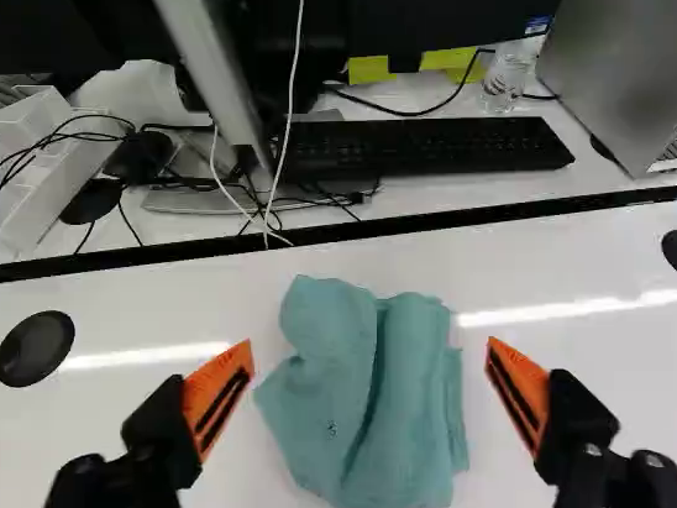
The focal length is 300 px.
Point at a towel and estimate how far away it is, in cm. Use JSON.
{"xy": [361, 410], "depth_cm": 26.7}
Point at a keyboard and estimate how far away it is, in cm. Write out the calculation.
Pixel: (370, 148)
Opposite edges: (288, 152), (558, 139)
Size in the image = √((558 - 288)² + (152 - 139)²) = 270 px
Actual size ≈ 41.6 cm
Depth = focal length × actual size / size in the image = 300 × 41.6 / 270 = 46.2 cm
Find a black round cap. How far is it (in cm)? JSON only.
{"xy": [37, 345], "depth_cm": 32.6}
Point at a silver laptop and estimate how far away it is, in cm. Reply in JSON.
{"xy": [638, 50], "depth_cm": 38.4}
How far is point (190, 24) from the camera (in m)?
0.229
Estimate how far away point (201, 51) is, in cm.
24.6
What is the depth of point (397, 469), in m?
0.252
